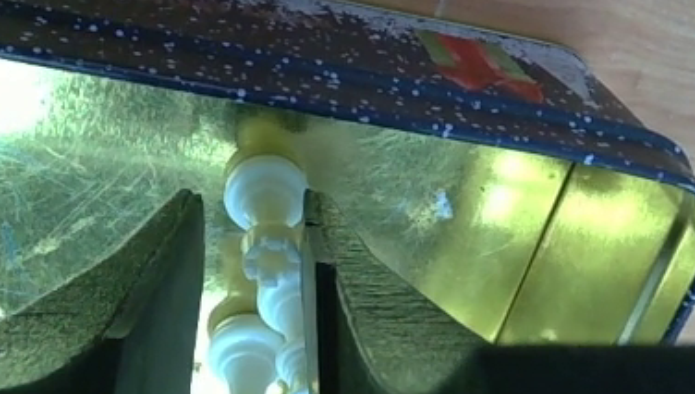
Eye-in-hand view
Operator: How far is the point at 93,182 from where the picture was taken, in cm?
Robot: Approx. 16.7 centimeters.
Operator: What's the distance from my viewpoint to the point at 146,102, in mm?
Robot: Approx. 158 millimeters.
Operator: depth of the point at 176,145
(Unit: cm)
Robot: Approx. 16.4 centimeters.
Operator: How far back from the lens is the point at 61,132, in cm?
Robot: Approx. 16.0 centimeters.
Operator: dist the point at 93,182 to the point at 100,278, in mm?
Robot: Approx. 74 millimeters.
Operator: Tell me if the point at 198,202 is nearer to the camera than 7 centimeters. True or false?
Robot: False.
